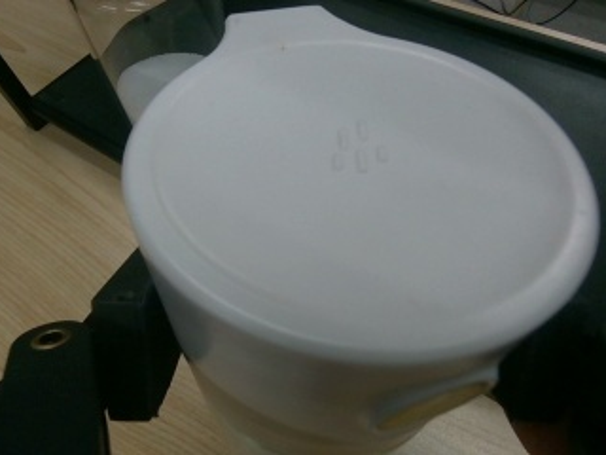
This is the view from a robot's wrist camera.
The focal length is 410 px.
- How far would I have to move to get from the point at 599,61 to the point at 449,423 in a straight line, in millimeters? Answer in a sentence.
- The estimated distance from the point at 449,423 to the point at 599,61 is 220mm.
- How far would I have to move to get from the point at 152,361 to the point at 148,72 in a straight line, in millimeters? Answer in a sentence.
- The estimated distance from the point at 148,72 to the point at 152,361 is 134mm.
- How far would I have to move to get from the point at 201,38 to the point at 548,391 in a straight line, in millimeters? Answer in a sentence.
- The estimated distance from the point at 548,391 to the point at 201,38 is 161mm.
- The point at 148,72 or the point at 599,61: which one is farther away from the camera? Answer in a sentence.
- Given the point at 148,72 and the point at 599,61, the farther one from the lens is the point at 599,61.
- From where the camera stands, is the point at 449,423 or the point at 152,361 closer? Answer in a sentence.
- Of the point at 449,423 and the point at 152,361, the lower depth value goes to the point at 152,361.
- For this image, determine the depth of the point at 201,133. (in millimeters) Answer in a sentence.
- The z-distance from the camera to the point at 201,133 is 69mm.
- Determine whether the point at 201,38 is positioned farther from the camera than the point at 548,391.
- Yes.
